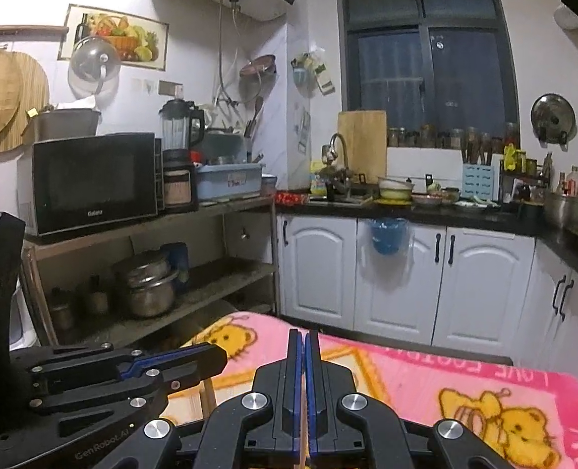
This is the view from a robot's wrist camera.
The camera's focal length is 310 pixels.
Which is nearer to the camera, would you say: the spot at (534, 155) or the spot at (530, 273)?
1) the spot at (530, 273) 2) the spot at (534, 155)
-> 1
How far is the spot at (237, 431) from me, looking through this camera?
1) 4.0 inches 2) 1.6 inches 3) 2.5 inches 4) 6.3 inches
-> 3
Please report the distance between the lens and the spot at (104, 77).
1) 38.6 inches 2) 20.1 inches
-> 1
